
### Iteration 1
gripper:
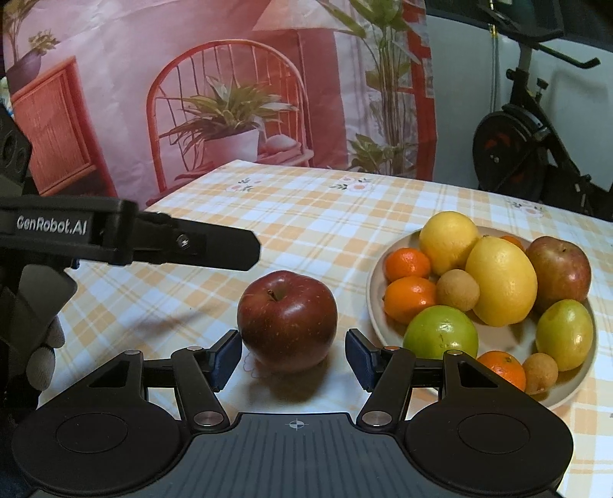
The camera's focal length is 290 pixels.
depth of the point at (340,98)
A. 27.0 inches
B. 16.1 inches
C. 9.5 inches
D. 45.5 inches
A.
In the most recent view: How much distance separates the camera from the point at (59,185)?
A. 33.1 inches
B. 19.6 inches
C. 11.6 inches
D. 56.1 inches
B.
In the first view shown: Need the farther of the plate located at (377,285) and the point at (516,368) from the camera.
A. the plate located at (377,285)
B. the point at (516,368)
A.

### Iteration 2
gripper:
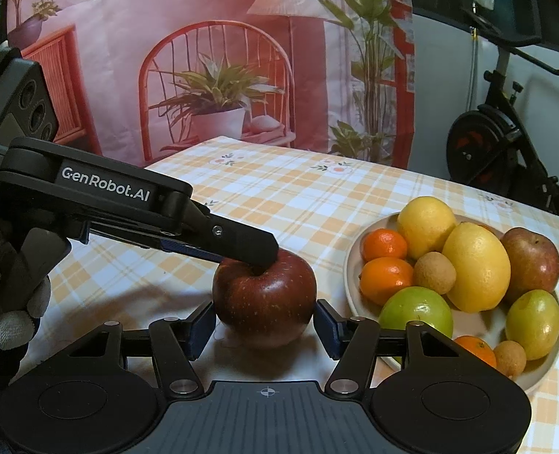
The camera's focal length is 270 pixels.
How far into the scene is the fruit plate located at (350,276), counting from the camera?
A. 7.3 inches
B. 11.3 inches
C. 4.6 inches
A.
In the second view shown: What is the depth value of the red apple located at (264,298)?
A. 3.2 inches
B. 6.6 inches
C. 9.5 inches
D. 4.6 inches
D.
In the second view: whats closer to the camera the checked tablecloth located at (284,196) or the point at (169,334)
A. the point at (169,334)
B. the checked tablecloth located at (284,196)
A.
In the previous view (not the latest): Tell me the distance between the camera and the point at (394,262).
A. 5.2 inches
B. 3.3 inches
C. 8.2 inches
C.
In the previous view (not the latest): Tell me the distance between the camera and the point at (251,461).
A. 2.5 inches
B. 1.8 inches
B.
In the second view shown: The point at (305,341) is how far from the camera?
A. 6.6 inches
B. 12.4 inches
A.
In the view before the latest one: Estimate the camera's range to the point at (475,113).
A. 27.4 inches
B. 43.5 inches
B.
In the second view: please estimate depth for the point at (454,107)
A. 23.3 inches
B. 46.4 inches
B.
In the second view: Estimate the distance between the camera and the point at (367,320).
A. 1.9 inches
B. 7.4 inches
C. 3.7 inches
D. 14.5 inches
C.
